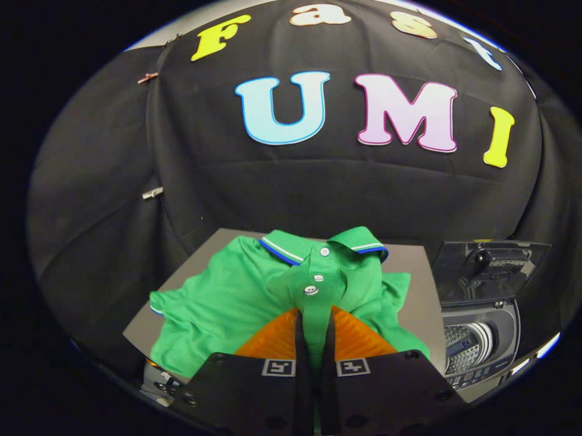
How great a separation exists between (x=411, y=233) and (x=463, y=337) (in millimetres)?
535

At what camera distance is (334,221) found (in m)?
0.768

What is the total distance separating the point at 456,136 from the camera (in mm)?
465

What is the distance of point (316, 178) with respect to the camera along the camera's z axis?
69.2 centimetres

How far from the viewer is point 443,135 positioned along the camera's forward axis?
1.582 ft

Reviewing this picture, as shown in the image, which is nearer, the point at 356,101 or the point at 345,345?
the point at 345,345

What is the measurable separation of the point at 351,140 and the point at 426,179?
1.051 feet

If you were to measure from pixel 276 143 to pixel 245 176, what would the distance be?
192 mm

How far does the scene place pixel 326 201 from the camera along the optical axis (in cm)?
73.1

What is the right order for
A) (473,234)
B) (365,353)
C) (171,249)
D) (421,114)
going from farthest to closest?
(171,249) → (473,234) → (421,114) → (365,353)

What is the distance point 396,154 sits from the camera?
0.577m

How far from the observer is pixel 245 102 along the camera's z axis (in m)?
0.572

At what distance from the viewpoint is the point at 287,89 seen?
529 millimetres

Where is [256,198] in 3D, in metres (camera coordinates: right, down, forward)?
(-0.138, -0.091, 0.786)

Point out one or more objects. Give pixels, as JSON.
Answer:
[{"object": "green polo shirt", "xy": [227, 303]}, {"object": "collar", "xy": [318, 242]}, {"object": "washing machine", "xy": [478, 338]}, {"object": "grey table", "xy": [414, 266]}]

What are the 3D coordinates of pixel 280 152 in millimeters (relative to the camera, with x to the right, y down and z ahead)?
(-42, -264, 663)

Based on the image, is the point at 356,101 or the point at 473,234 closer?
the point at 356,101

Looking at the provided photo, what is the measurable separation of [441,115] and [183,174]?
3.465 feet
